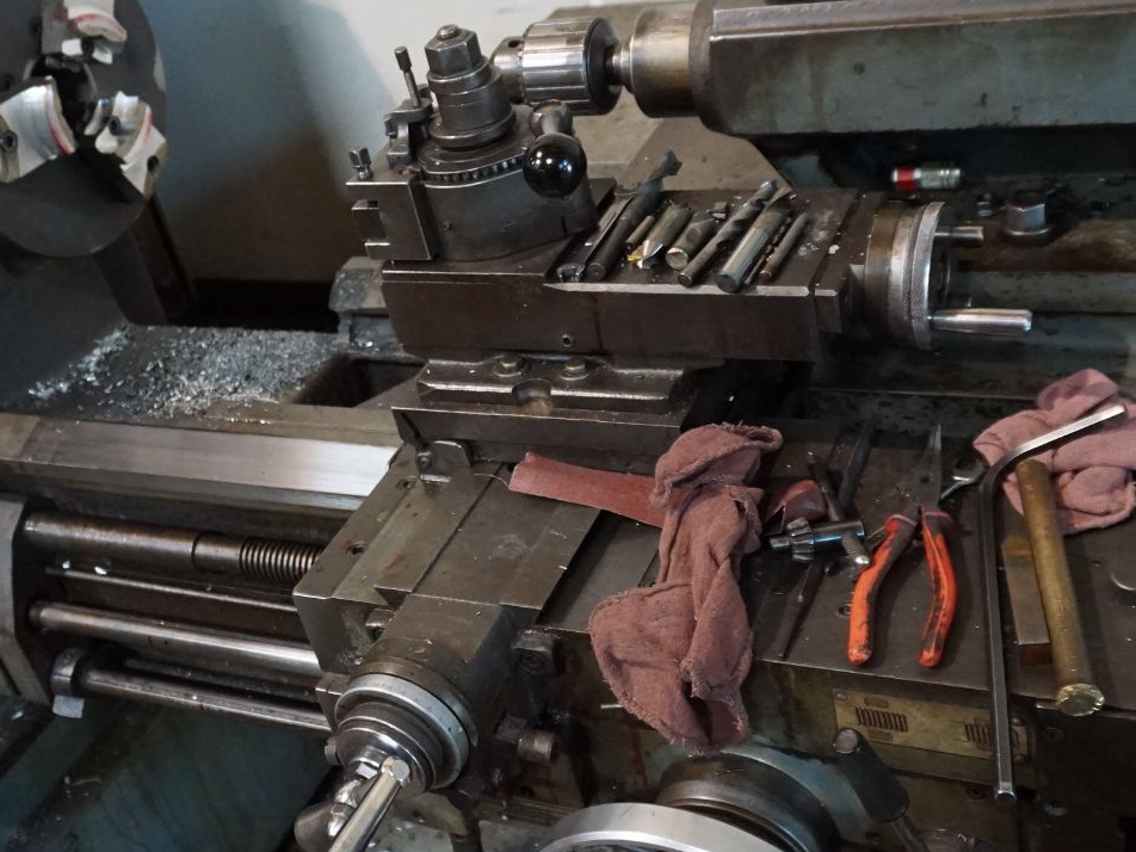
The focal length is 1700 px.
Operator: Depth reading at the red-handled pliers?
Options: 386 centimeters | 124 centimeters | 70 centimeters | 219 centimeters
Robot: 124 centimeters
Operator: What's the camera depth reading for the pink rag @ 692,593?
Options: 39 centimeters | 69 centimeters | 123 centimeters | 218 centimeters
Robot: 123 centimeters
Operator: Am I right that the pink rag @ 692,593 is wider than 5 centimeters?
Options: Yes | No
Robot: Yes
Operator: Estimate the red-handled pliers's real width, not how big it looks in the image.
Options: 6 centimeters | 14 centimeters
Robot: 6 centimeters
